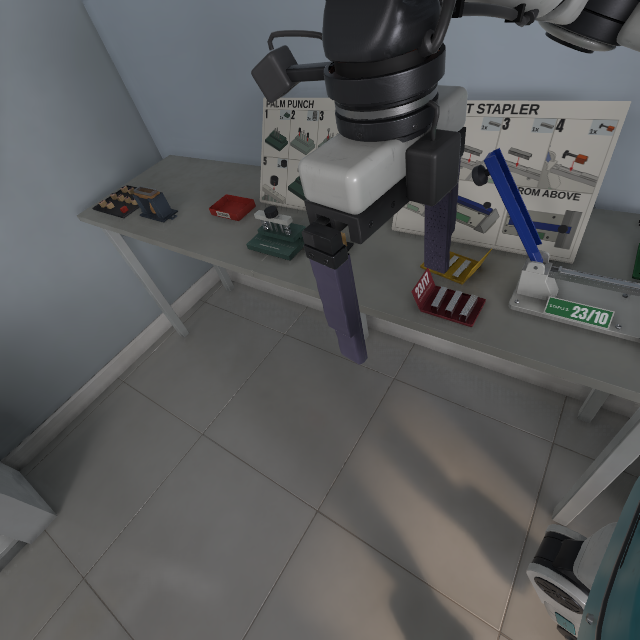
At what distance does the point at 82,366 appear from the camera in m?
1.775

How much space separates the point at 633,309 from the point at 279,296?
1623 mm

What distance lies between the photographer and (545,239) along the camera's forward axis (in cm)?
81.4

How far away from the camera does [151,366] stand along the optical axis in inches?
76.25

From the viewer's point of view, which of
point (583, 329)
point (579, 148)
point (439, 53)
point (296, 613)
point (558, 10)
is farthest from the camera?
point (296, 613)

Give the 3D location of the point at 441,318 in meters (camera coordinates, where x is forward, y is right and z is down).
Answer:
(0.775, 0.250, -0.003)

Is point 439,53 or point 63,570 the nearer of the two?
point 439,53

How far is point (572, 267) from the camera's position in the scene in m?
0.796

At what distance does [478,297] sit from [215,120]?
119.9 cm

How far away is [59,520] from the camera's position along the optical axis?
147.7 centimetres

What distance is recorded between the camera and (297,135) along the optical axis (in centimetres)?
109.9

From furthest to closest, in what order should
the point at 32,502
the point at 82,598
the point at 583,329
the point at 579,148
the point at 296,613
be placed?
the point at 32,502, the point at 82,598, the point at 296,613, the point at 579,148, the point at 583,329

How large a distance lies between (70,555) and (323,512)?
949mm

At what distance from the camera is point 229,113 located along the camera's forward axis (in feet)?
4.461

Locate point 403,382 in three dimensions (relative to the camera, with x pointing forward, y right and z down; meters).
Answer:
(1.585, 0.352, 0.263)

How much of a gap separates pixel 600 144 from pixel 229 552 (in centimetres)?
151.6

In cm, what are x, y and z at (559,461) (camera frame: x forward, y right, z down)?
(126.5, 80.5, 47.5)

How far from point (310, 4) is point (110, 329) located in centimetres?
157.7

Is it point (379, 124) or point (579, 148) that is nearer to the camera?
point (379, 124)

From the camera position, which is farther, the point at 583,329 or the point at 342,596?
the point at 342,596

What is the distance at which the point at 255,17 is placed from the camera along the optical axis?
105.3 centimetres

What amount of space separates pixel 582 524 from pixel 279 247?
1.222 meters

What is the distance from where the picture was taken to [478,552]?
44.97 inches
